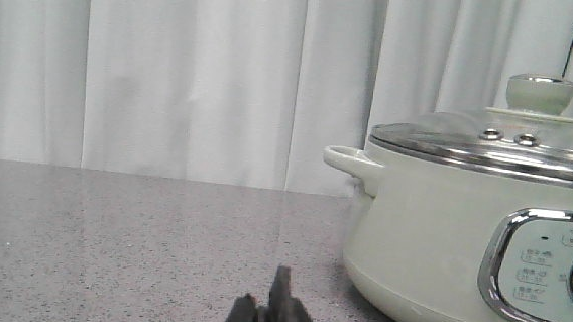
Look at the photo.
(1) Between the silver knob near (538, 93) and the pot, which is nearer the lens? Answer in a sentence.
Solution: The pot is the nearer one.
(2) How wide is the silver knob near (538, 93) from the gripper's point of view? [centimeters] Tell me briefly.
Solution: Close to 2.7 centimetres.
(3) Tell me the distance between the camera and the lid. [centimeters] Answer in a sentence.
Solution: That's 31.3 centimetres.
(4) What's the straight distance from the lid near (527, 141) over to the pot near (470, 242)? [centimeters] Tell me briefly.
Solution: Around 7.3 centimetres, point to point.
